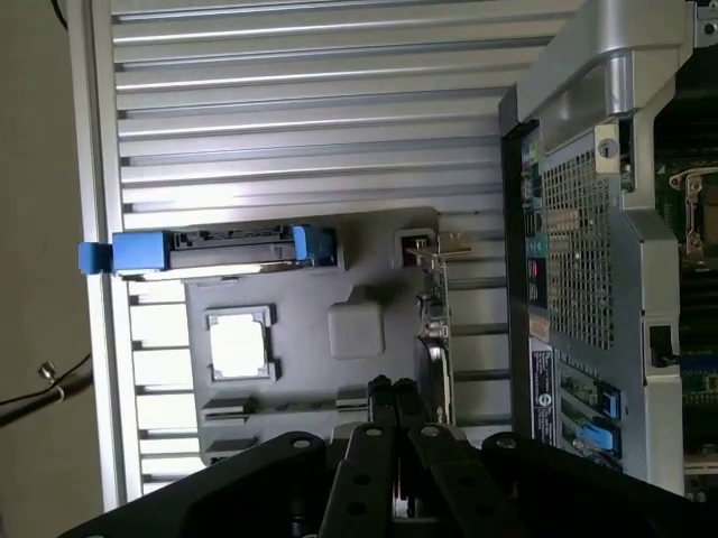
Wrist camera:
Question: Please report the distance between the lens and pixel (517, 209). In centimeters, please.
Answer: 35.1 cm

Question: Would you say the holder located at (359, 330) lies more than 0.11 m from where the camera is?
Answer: yes

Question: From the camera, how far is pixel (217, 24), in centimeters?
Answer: 37.3 cm

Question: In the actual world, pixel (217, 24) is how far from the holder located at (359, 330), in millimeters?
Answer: 306 mm

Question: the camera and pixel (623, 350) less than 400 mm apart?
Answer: yes

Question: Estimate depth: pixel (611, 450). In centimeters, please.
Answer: 23.3 cm

